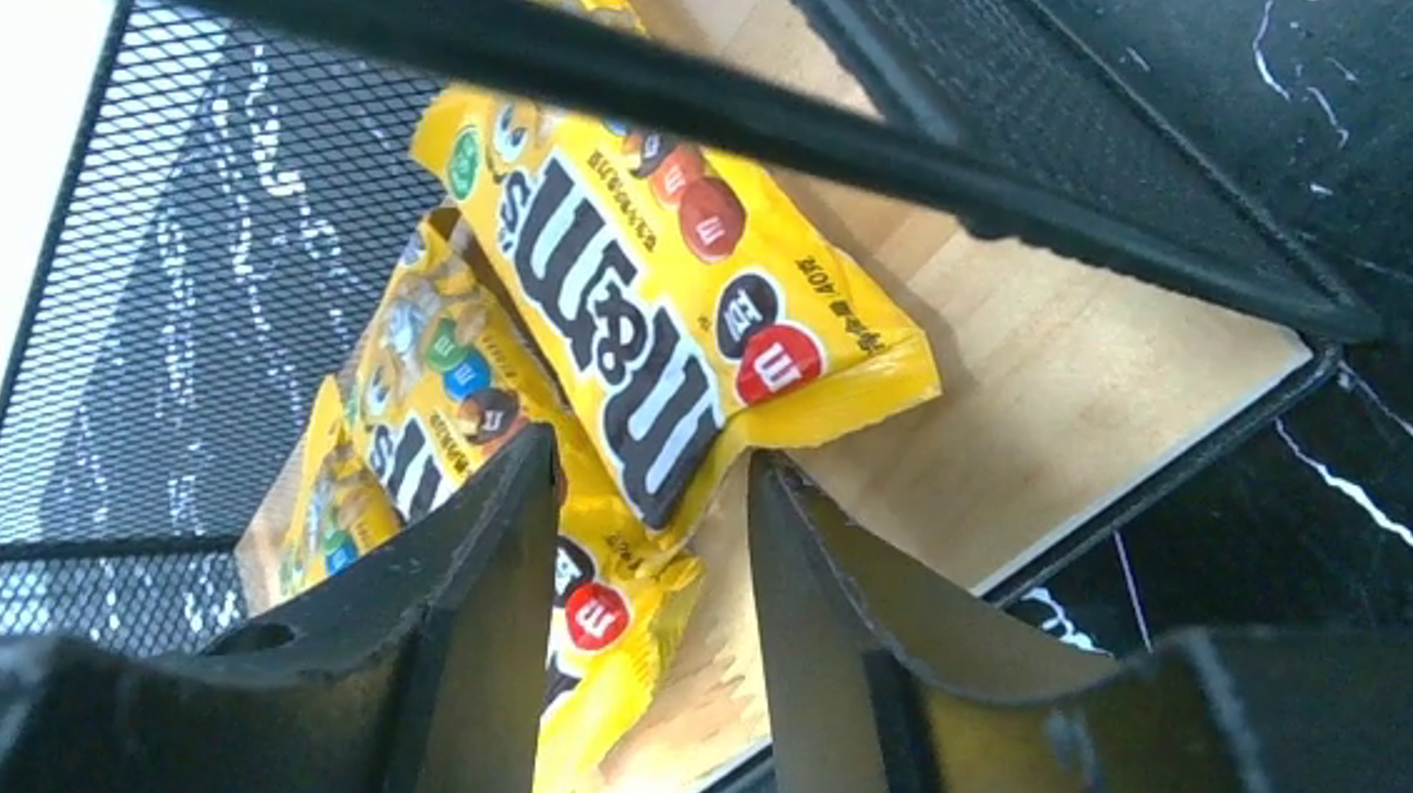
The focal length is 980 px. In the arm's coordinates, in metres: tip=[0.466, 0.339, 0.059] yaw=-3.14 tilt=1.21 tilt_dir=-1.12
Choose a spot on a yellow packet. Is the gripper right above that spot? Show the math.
Yellow packet: at (703, 323)
Where the gripper would land: (674, 473)
Gap right in the image ≈ 0.007 m
Gap up in the image ≈ 0.022 m
Image right, in the arm's axes = (cos(yaw), sin(yaw)) = (cos(-3.14), sin(-3.14)) = (-1.000, -0.002)
Image up, in the arm's axes = (-sin(yaw), cos(yaw)) = (0.002, -1.000)
Move = gap right · image right + gap up · image up = 0.007 · (-1.000, -0.002) + 0.022 · (0.002, -1.000) = (-0.007, -0.022) m
Goal = tip + move = (0.466, 0.339) + (-0.007, -0.022) = (0.459, 0.317) m
Length of the move = √((-0.007)² + (-0.022)²) = 0.023 m
Lined up (within 0.02 m)? 0.023 ≥ 0.02, so no
